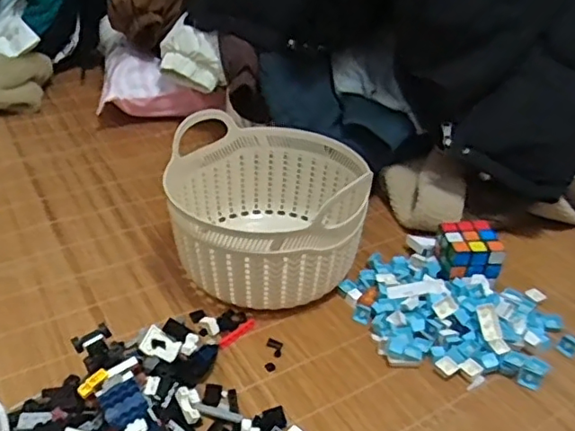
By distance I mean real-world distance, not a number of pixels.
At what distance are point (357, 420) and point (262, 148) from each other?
14.49 inches

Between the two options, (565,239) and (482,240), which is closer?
(482,240)

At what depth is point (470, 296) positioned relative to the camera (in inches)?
25.23

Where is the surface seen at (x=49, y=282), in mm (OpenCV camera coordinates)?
(-269, 76, 664)

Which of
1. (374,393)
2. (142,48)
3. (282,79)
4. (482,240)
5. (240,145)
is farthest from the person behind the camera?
(142,48)

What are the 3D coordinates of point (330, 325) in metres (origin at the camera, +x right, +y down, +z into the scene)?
(0.046, 0.119, 0.628)

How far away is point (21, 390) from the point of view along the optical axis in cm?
54.8

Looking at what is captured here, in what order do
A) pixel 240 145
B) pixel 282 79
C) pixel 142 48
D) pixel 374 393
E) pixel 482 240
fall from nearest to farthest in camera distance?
pixel 374 393
pixel 482 240
pixel 240 145
pixel 282 79
pixel 142 48

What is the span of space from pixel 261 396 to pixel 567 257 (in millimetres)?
454

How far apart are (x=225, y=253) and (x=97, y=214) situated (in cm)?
28.1

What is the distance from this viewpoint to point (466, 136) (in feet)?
2.456

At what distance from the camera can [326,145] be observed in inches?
28.46

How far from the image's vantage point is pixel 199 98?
38.19 inches

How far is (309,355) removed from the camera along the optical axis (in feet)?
1.925

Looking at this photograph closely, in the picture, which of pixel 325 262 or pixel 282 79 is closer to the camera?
pixel 325 262

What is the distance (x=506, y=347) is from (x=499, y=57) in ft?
1.191

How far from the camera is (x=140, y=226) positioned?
0.762 meters

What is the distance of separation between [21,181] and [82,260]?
8.29 inches

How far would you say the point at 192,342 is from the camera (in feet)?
1.902

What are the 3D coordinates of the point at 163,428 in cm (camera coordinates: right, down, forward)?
(-10.5, 18.2, 49.6)

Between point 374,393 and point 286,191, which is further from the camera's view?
point 286,191

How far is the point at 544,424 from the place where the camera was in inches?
20.82

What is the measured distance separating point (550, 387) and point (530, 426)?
57mm
